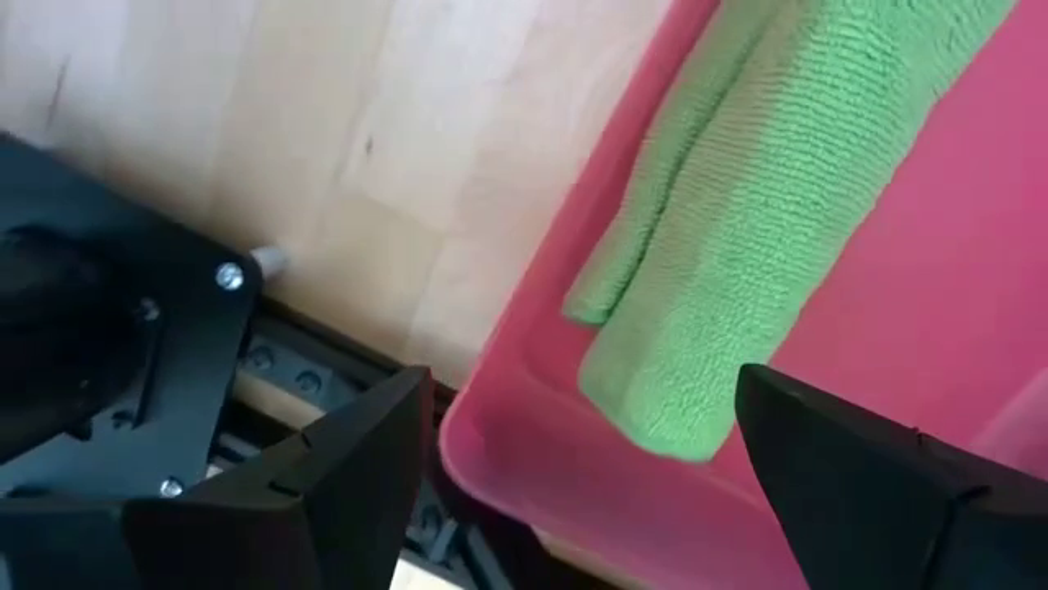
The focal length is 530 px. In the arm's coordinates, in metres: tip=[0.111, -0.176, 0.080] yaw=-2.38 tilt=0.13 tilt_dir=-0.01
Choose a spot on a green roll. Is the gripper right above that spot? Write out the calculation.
Green roll: pixel (770, 213)
Spot straight below the gripper: (578, 319)
Gap right in the image ≈ 0.044 m
Gap up in the image ≈ 0.034 m
Image right, in the arm's axes = (cos(yaw), sin(yaw)) = (cos(-2.38), sin(-2.38)) = (-0.724, -0.690)
Image up, in the arm's axes = (-sin(yaw), cos(yaw)) = (0.690, -0.724)
Move = gap right × image right + gap up × image up = 0.044 × (-0.724, -0.690) + 0.034 × (0.690, -0.724) = (-0.008, -0.055) m
Goal = tip + move = (0.111, -0.176) + (-0.008, -0.055) = (0.103, -0.231) m
Distance to move = √((-0.008)² + (-0.055)²) = 0.056 m
Lined up (within 0.02 m)? 0.056 ≥ 0.02, so no
